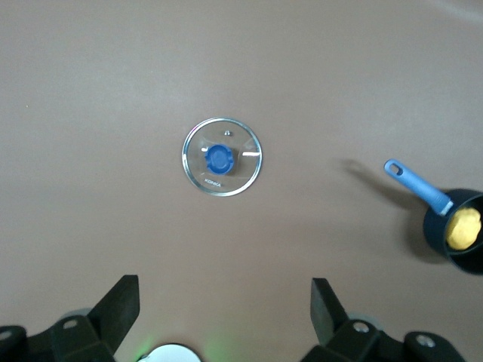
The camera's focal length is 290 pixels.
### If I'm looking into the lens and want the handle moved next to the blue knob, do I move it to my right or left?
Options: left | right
right

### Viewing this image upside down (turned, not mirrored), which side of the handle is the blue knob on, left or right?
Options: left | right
right

